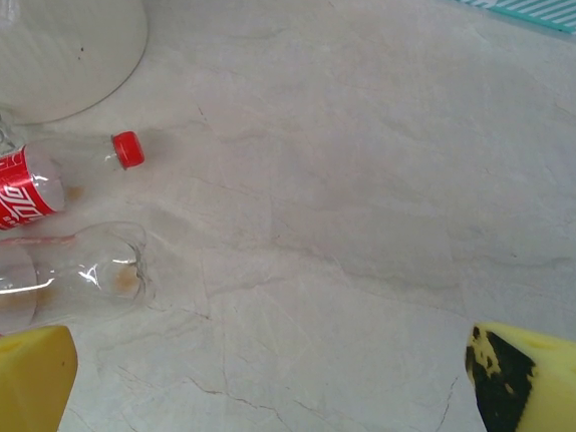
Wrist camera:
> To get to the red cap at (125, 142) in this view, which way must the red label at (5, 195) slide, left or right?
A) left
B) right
B) right
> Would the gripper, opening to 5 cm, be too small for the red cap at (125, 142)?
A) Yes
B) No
B) No
